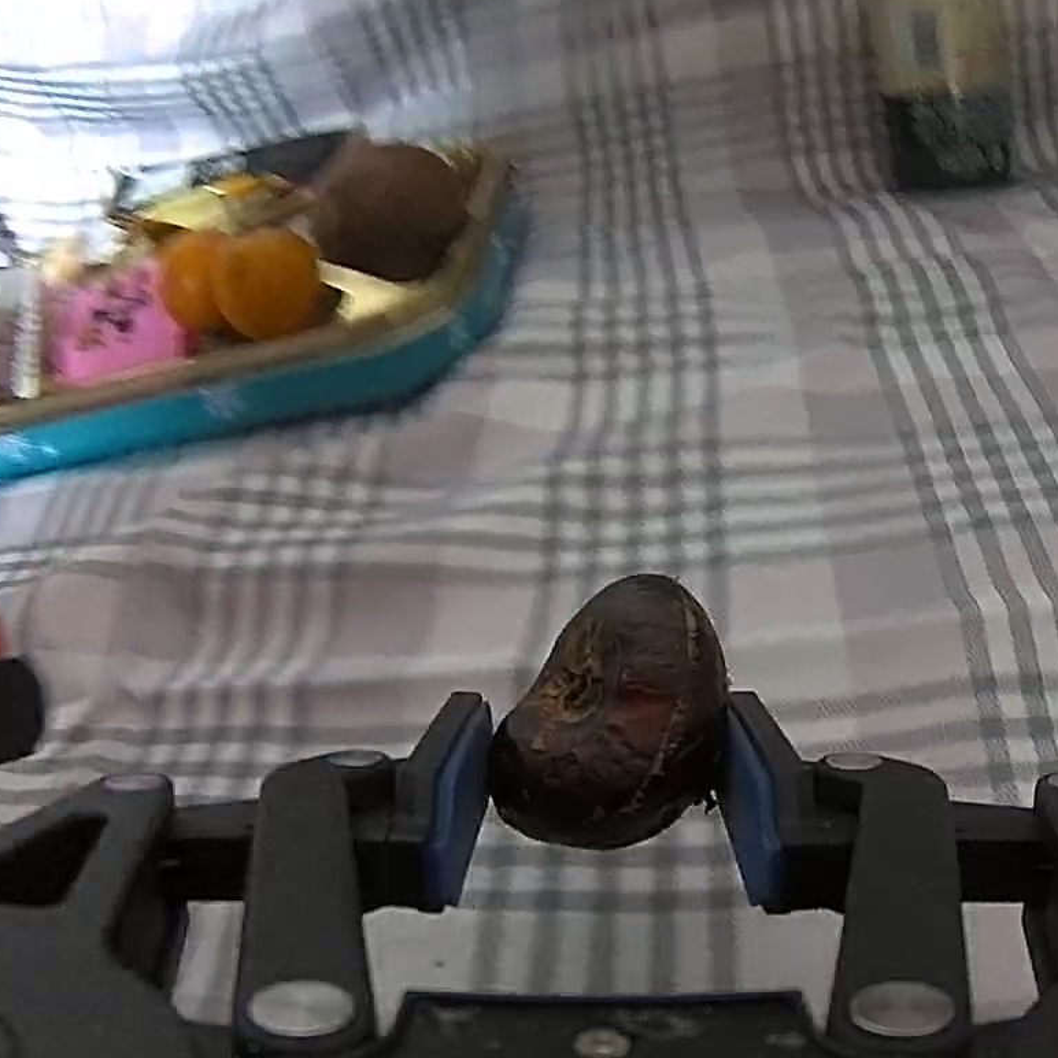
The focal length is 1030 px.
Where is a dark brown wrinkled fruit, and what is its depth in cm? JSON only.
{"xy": [609, 744], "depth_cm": 12.6}
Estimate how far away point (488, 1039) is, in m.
0.055
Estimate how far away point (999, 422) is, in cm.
26.8
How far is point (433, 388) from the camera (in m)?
0.333
